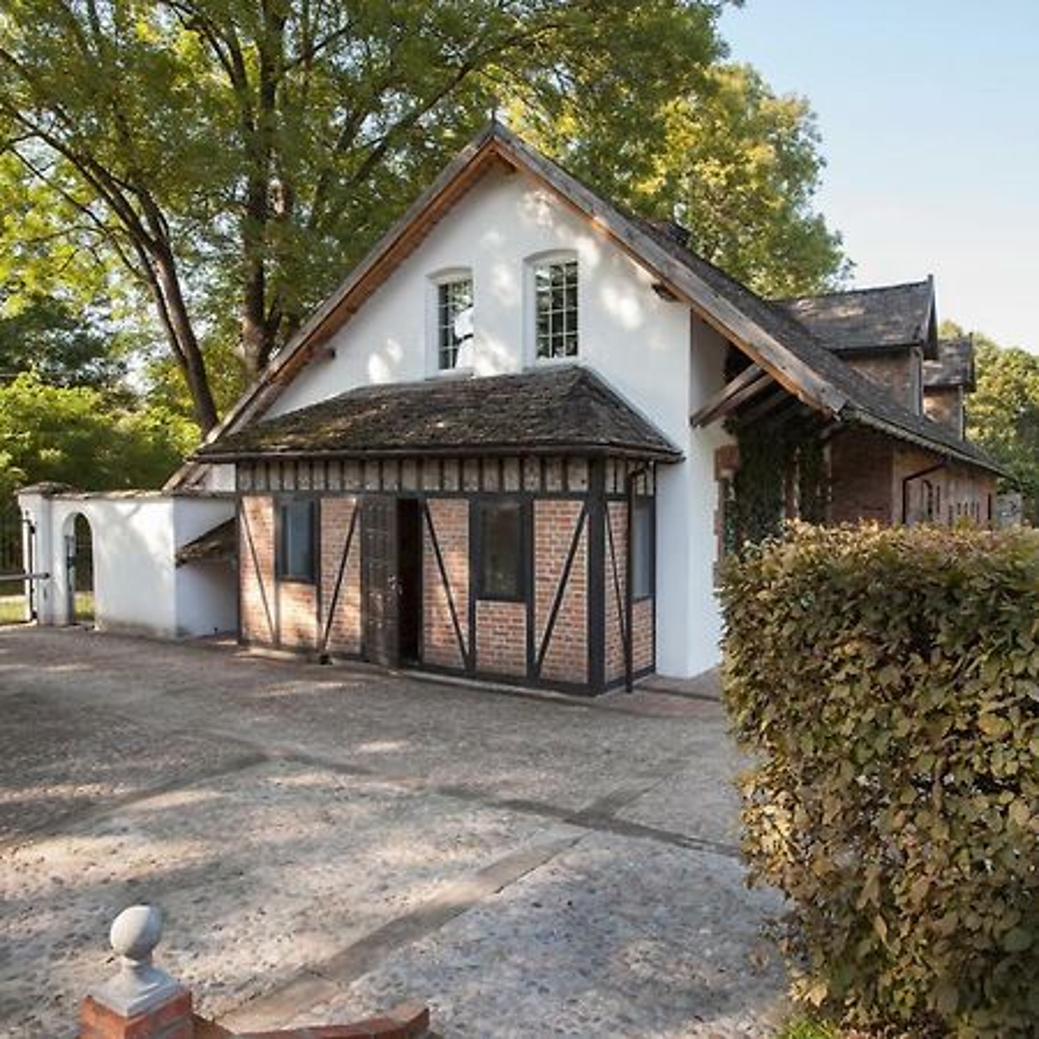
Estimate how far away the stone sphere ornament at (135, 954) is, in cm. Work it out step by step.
Endpoints: (134, 904), (134, 1016)
Actual span ≈ 35.8 cm
Apparent span = 1016 - 904 = 112 px
Focal length ≈ 880 px
Depth = focal length · actual span / apparent span = 880 · 35.8 / 112 = 281.3 cm
